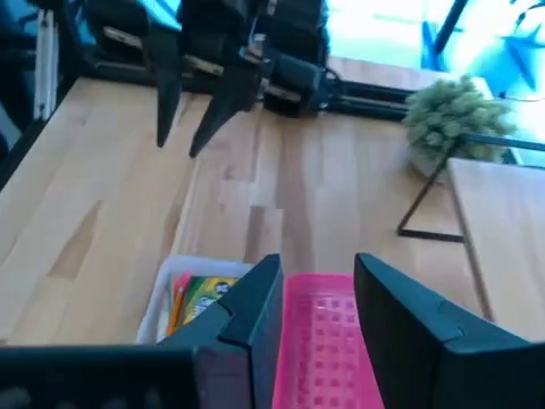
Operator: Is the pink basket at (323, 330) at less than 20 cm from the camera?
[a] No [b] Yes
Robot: a
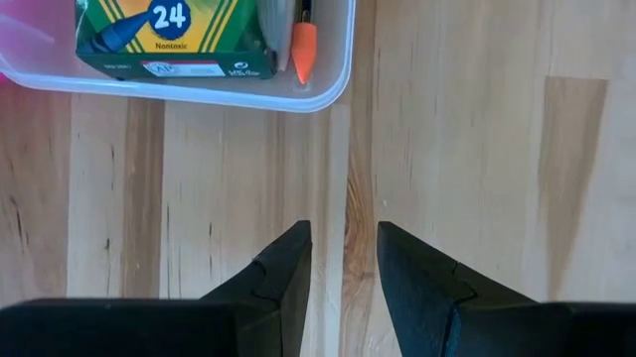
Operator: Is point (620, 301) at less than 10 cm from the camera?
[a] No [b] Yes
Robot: a
